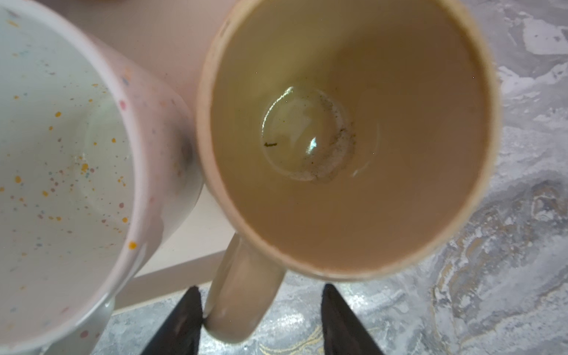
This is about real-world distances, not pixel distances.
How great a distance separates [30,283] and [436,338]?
0.23 meters

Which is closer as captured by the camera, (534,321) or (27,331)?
(27,331)

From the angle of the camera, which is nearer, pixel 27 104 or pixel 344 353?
pixel 344 353

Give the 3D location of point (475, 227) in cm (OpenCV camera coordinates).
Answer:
(12.4, 3.0, 17.9)

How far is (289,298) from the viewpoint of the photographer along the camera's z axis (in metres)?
0.17

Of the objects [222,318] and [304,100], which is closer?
[222,318]

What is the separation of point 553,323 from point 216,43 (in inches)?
10.42

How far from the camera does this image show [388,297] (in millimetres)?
179

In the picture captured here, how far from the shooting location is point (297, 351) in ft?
0.58

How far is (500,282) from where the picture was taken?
0.606 ft

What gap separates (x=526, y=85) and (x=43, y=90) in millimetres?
273

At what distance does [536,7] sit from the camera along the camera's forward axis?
16.6 centimetres

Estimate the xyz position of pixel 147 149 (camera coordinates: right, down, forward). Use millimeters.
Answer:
(-36, -7, 62)

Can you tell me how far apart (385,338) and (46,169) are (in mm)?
229

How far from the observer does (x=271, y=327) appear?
0.17m

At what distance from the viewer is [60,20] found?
5.4 cm

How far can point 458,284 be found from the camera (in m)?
0.18

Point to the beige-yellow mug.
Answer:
(349, 114)
